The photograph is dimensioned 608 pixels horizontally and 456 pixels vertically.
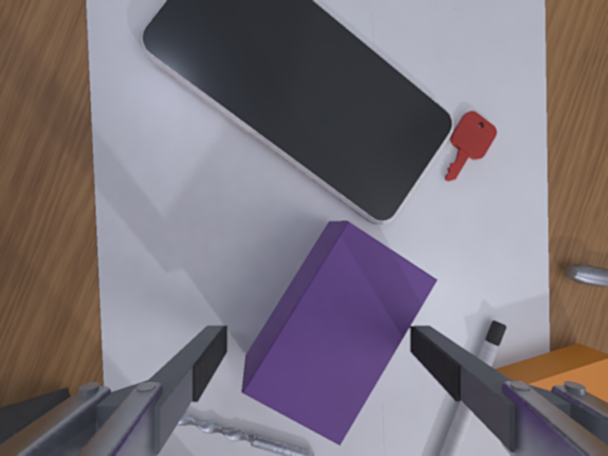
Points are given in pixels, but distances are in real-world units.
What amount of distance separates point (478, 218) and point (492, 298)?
0.050m

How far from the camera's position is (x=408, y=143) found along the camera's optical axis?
170 mm

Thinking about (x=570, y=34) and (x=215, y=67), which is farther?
(x=570, y=34)

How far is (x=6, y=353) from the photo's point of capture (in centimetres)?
15.2

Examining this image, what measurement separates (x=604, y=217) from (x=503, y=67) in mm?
117

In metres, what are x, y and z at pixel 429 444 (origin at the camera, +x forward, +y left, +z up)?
(0.184, -0.075, -0.129)

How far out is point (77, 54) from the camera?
15.4 centimetres

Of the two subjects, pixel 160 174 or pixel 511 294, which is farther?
pixel 511 294

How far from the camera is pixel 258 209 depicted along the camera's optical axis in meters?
0.167

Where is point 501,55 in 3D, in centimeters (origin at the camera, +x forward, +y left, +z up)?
(18.6, -11.9, 10.4)

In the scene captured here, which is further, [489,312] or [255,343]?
[489,312]

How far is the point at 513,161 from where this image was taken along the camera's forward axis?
189 millimetres

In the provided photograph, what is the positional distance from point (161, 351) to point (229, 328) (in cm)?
3.7

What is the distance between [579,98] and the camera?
0.642 feet

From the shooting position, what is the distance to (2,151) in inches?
5.93

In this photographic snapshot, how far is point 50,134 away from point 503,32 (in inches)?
10.20

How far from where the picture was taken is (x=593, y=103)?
0.647ft
